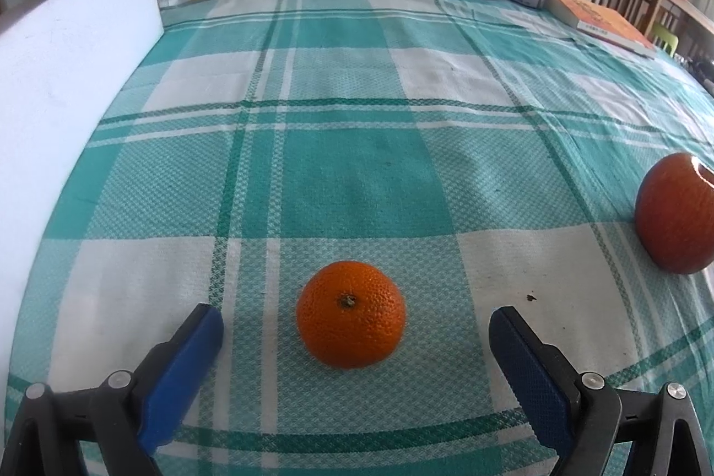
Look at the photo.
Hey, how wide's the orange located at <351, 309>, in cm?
Around 3.3 cm
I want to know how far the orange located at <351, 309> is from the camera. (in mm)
Around 94 mm
